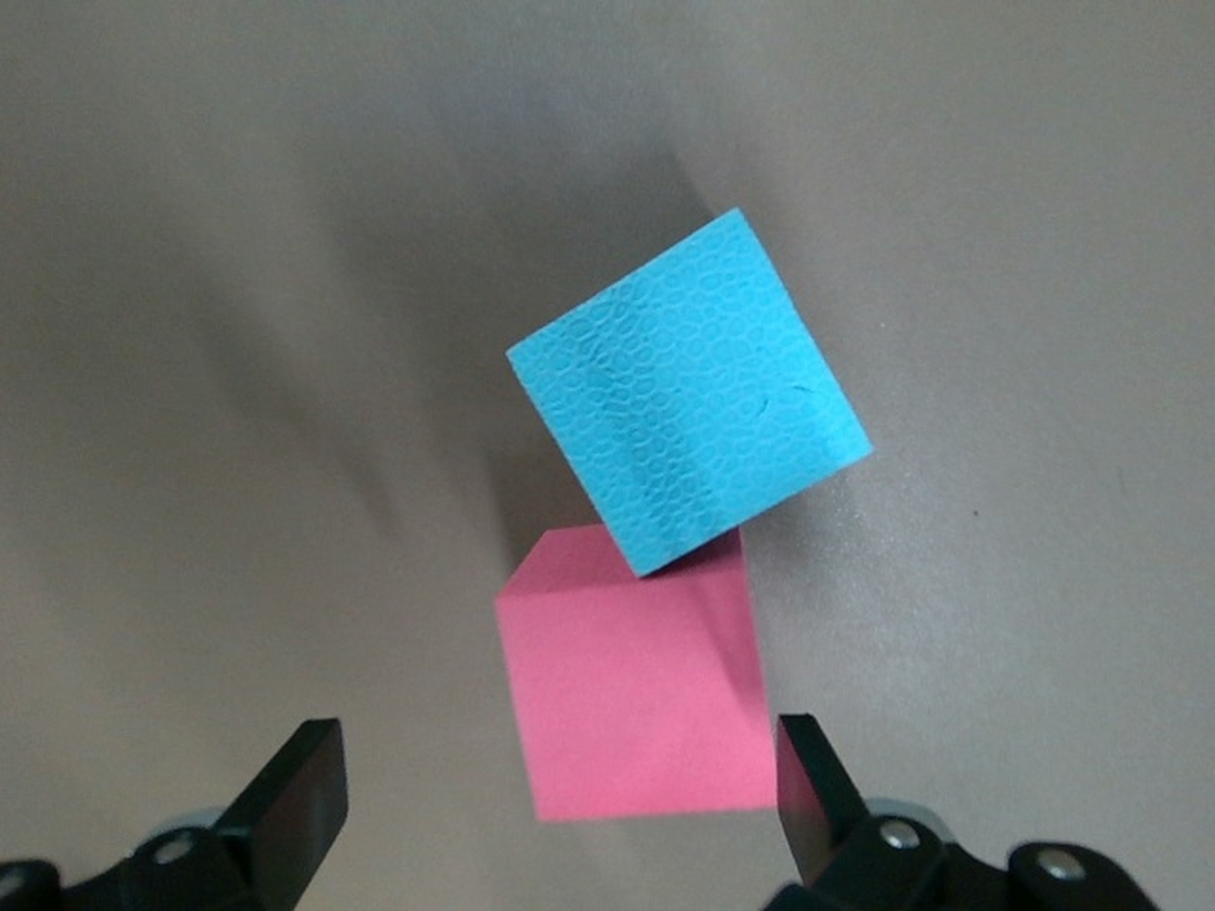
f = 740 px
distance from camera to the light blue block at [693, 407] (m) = 0.156
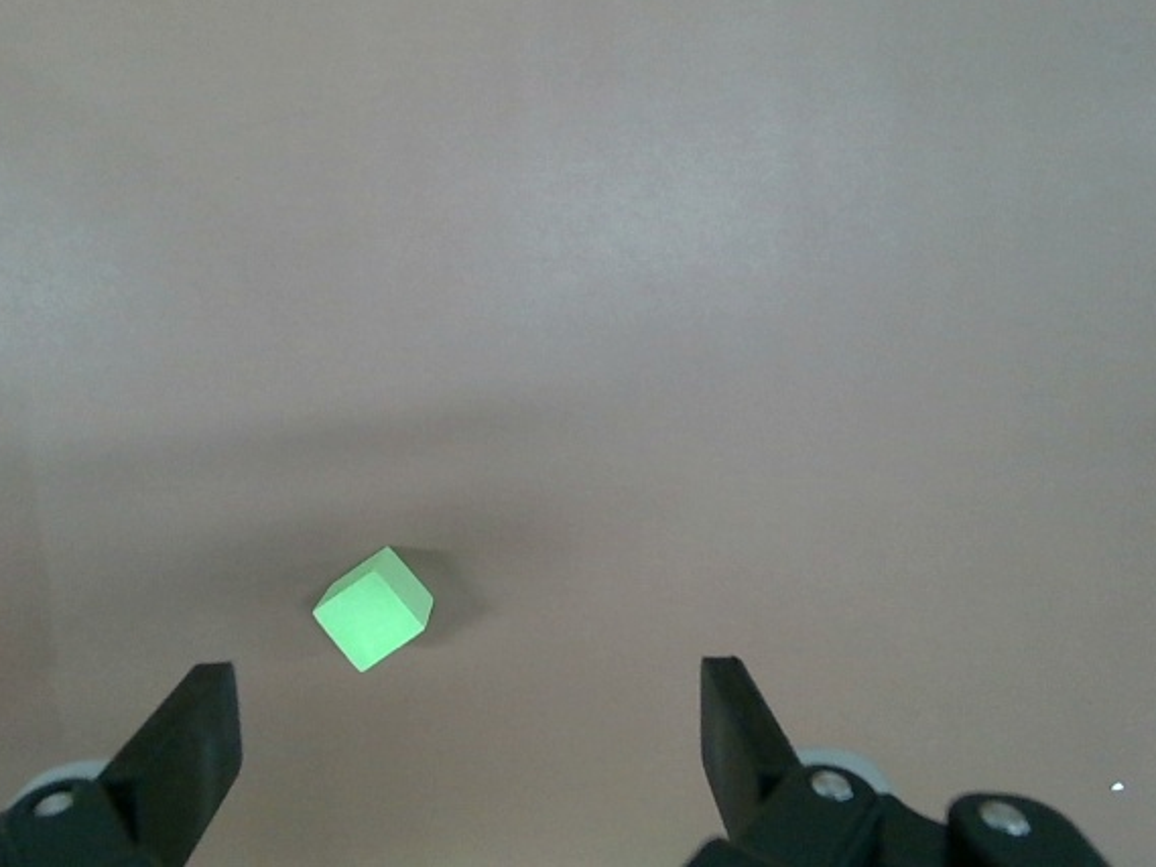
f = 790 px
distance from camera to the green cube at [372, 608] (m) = 0.576
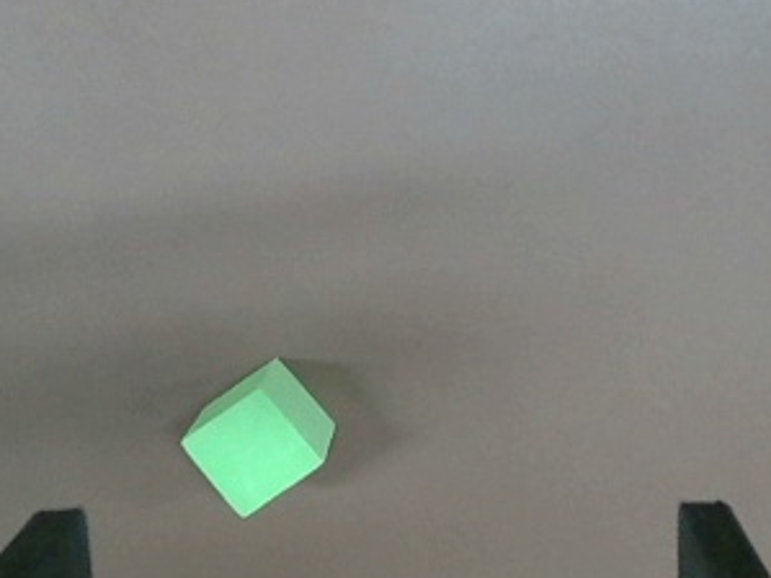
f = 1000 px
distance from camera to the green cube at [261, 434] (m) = 0.576
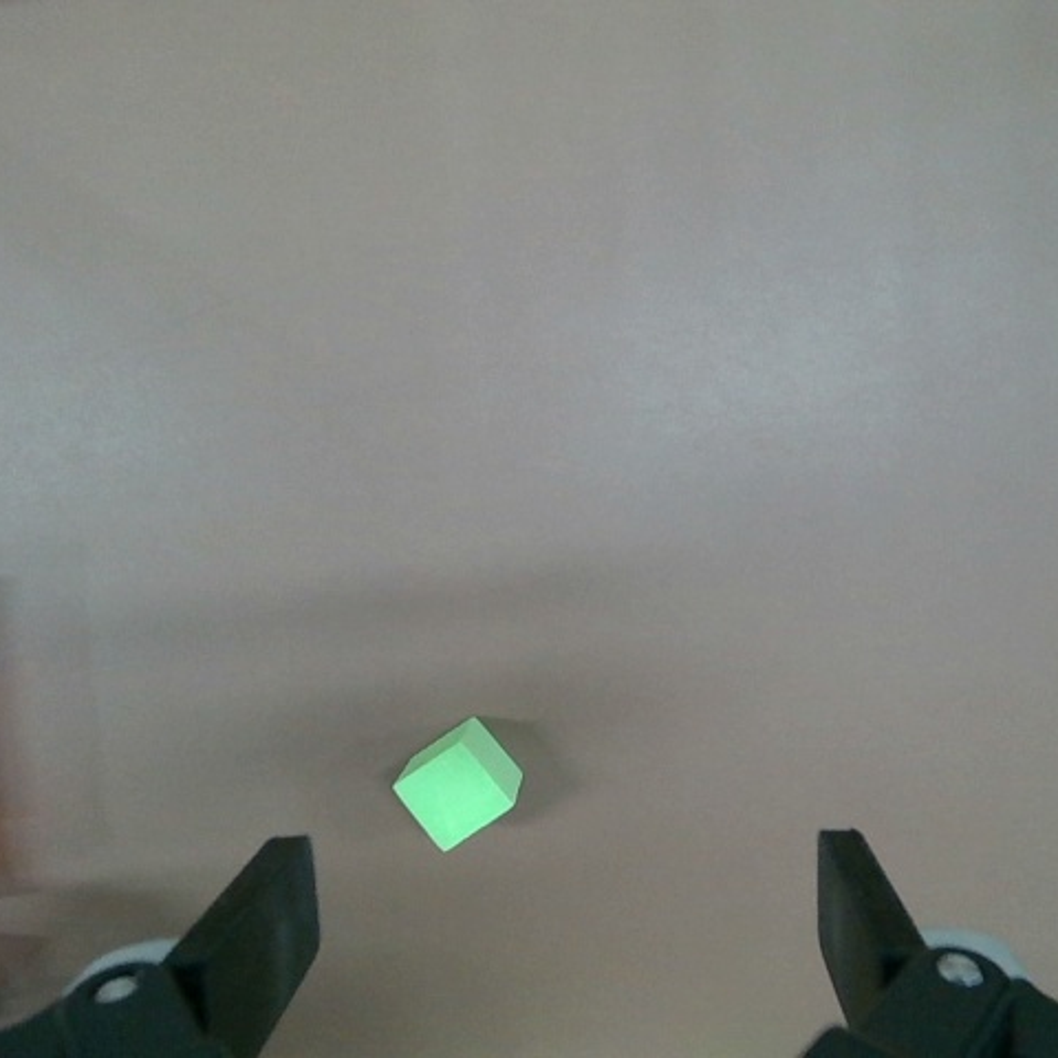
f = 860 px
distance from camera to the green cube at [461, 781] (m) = 0.580
